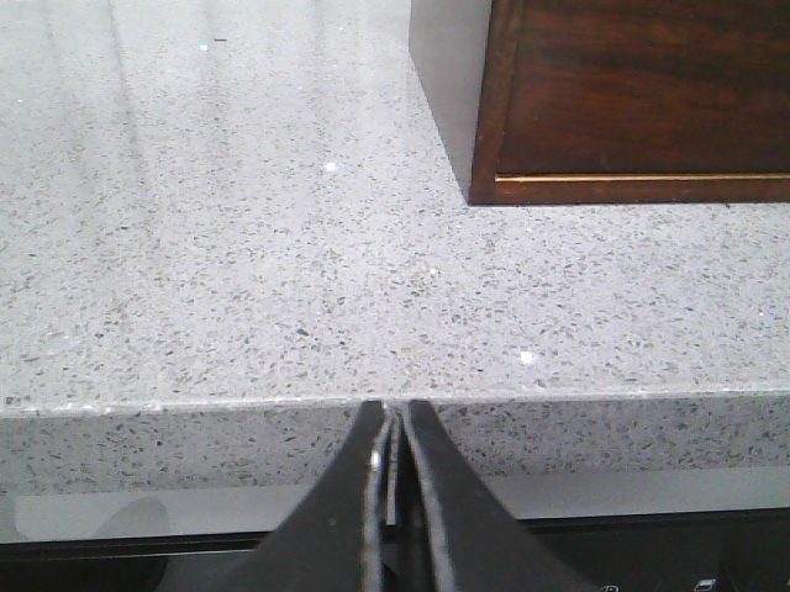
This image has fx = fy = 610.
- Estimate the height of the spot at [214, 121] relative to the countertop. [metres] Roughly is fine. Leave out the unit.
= 0.00
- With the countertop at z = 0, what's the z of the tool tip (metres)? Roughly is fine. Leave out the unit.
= 0.05
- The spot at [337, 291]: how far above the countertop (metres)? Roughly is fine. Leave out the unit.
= 0.00
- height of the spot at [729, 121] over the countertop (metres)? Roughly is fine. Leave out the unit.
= 0.04
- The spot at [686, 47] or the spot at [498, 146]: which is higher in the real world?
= spot at [686, 47]
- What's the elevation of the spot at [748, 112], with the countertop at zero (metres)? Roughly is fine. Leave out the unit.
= 0.04
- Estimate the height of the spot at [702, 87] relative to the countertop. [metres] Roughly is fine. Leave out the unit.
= 0.05
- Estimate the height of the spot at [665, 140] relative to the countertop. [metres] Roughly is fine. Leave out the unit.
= 0.03
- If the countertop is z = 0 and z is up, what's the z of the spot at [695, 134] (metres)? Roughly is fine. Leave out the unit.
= 0.03
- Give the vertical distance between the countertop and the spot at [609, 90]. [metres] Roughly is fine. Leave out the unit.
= 0.05
